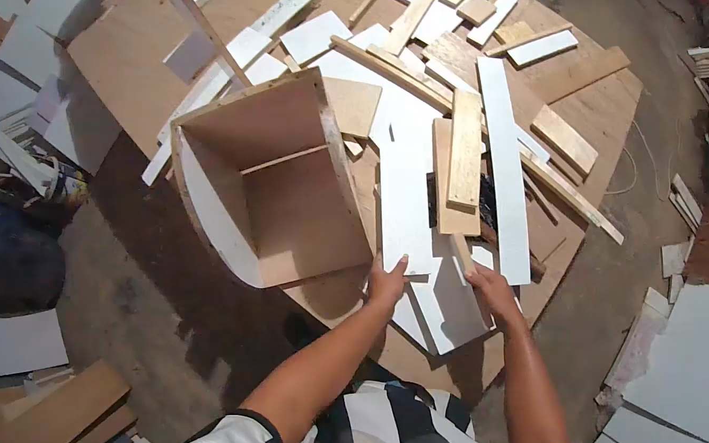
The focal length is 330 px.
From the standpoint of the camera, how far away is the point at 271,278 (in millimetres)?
739

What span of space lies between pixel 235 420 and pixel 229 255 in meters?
0.366

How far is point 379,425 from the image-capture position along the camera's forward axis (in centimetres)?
37.3

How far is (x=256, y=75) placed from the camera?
0.727 metres

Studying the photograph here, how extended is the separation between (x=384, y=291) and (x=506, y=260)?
287mm

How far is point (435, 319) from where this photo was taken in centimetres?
66.2

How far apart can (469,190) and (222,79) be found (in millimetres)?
721

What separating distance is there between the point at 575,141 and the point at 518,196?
252mm

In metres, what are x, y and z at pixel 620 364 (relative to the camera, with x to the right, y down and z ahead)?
(1.349, 0.755, 1.134)

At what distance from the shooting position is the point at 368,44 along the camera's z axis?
781 mm

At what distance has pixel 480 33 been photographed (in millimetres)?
770

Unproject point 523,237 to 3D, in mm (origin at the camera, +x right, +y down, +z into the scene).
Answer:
(374, 36, 656)

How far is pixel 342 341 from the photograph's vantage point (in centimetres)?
45.7

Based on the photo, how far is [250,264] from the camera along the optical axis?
699 mm

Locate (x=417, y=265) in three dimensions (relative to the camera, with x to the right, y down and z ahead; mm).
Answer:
(134, 95, 690)

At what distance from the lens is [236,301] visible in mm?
1505

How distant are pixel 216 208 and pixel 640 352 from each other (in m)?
1.928

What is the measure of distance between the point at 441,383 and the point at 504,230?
386mm
